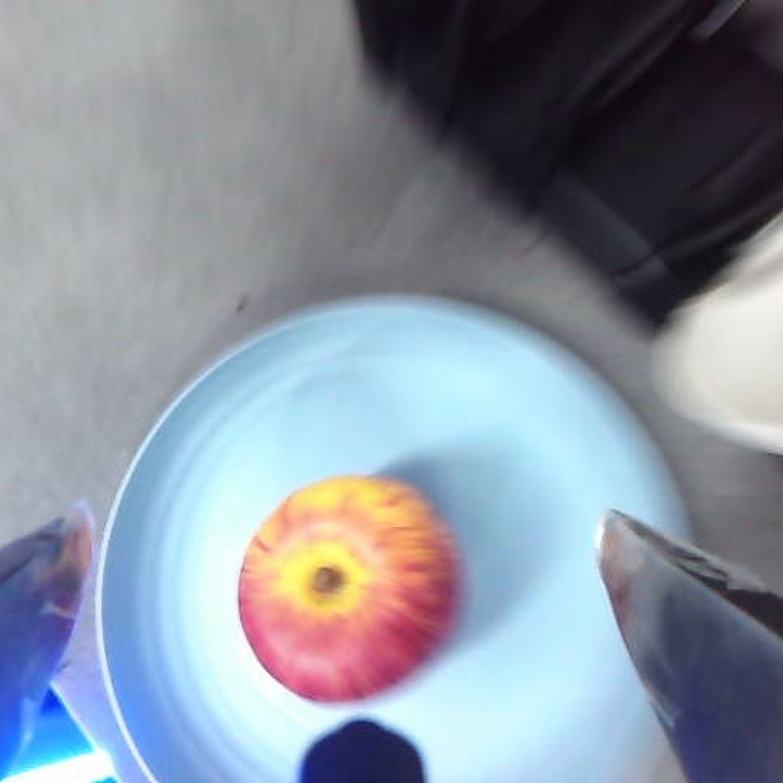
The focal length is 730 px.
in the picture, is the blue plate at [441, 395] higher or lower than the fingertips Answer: higher
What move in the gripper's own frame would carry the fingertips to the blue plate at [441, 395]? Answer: right by 3.5 centimetres, then down by 3.1 centimetres, then forward by 14.4 centimetres
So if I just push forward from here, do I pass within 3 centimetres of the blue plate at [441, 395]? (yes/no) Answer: no
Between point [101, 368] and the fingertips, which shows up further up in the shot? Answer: point [101, 368]
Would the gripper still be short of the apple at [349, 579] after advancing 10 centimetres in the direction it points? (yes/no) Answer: no
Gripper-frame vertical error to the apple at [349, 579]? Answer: down by 5.3 centimetres
